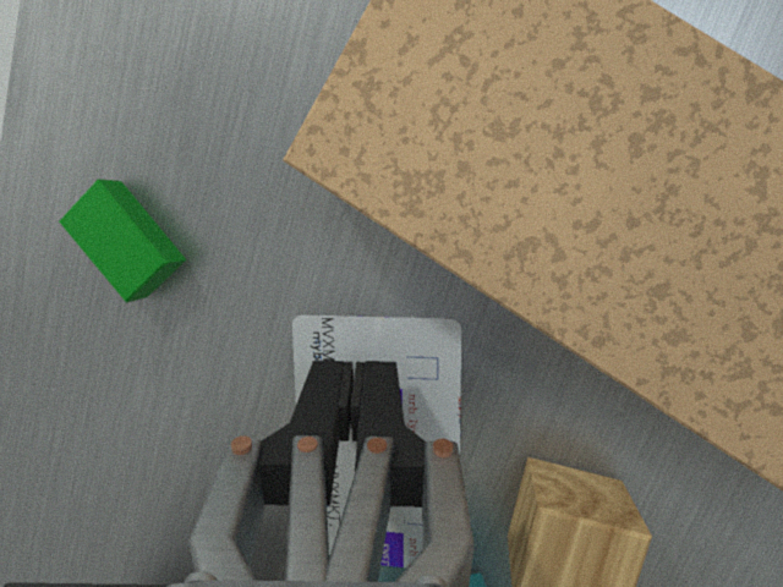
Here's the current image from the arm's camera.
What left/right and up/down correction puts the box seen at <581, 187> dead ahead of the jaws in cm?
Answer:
right by 5.3; up by 6.3
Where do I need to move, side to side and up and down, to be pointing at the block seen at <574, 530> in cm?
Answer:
right by 5.8; down by 1.9
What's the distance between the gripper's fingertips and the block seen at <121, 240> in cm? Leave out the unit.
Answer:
8.4
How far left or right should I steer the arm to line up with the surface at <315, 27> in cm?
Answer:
left by 1.1
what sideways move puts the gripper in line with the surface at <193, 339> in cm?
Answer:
left by 5.6
